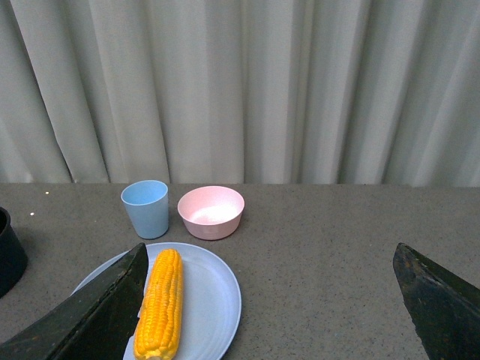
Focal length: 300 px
**Towing the corn and the blue cup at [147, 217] away from the lens together, is the blue cup the trailing one?**
no

**If the photo were read like a map with north at the top, which of the corn or the blue cup would be further south?**
the corn

**If this photo were flipped upside down, would the blue cup appear below the corn?**
yes

